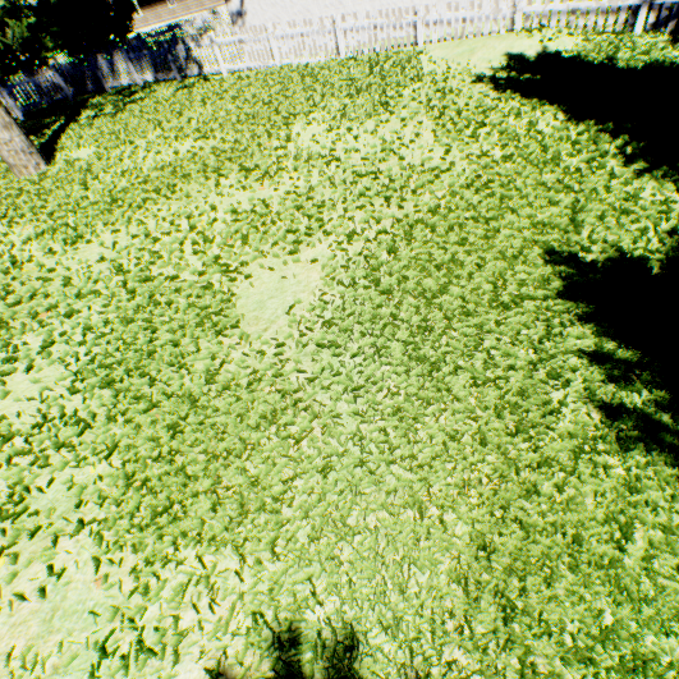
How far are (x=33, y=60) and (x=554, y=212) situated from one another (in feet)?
111

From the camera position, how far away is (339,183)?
21.2 ft

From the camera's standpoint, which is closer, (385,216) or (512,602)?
(512,602)

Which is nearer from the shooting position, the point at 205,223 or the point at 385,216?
the point at 385,216

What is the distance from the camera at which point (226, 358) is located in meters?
4.18

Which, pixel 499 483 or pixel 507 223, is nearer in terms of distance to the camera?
pixel 499 483

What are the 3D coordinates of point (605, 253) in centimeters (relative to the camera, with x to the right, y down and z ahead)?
(295, -94, 442)

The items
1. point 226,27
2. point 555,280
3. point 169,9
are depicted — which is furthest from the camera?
point 169,9

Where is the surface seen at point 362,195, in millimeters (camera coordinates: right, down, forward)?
(354, -2108, 6054)

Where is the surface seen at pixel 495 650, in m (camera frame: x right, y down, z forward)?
(0.90, 1.79, 2.26)

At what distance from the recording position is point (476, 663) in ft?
7.38

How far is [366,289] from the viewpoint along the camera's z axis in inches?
182

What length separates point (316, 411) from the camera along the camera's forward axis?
11.6 ft

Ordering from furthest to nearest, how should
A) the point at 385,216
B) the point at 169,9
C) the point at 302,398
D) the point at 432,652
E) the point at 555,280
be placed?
the point at 169,9
the point at 385,216
the point at 555,280
the point at 302,398
the point at 432,652

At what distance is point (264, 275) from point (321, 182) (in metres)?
2.40

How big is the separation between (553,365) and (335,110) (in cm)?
759

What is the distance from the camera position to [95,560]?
2.95m

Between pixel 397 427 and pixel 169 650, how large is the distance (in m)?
2.10

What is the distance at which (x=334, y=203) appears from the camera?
5979mm

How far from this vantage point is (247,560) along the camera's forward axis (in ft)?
9.27

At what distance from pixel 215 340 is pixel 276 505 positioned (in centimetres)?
200

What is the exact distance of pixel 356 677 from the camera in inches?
90.4

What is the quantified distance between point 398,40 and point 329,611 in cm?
1554
